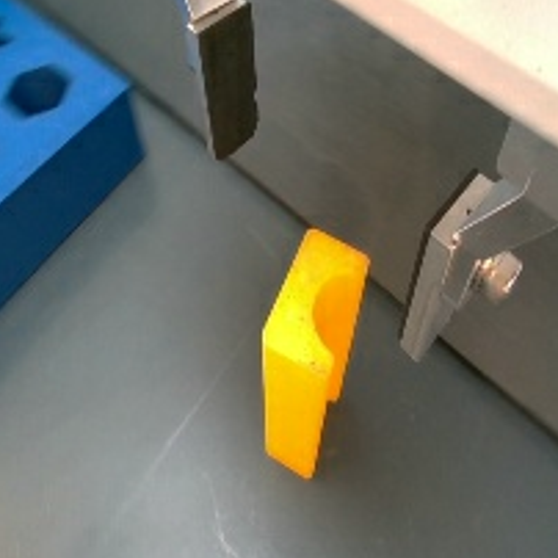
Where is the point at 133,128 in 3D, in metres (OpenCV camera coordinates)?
(-0.108, -0.084, 0.327)

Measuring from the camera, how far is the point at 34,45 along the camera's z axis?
327 mm

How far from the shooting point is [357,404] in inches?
10.20

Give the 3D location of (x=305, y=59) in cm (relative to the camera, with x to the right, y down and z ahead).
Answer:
(1.8, -11.4, 30.3)

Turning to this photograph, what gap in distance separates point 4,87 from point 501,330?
1.148 feet

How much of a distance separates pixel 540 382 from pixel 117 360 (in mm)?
256

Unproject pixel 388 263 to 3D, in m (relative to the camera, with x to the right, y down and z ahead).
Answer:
(0.072, -0.007, 0.283)

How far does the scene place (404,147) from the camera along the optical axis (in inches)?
10.76

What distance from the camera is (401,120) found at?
0.896ft

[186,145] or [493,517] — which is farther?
[186,145]

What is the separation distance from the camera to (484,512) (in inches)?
9.10

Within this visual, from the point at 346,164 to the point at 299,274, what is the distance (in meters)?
0.134

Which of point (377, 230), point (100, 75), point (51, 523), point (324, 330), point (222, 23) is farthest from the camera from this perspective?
point (100, 75)

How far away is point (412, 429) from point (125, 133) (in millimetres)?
253

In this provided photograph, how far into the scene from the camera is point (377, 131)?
0.924 ft

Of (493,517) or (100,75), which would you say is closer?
(493,517)

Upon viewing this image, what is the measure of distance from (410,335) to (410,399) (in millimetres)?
148

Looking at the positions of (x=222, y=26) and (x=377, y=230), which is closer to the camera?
(x=222, y=26)

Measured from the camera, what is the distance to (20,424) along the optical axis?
0.253 m

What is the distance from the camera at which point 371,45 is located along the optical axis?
280mm

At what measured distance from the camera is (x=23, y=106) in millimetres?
322

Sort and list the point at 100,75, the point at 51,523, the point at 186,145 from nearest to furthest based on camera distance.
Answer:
the point at 51,523 < the point at 100,75 < the point at 186,145

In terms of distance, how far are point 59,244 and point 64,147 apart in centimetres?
5.4
